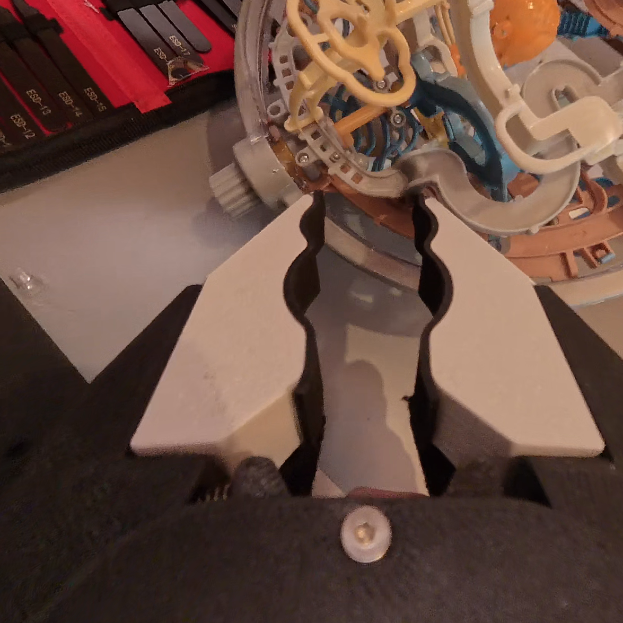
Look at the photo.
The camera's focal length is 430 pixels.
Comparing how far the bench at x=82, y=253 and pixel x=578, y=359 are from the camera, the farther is the bench at x=82, y=253.
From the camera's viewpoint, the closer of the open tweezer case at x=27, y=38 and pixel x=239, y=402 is pixel x=239, y=402.
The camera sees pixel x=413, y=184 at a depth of 0.13m.
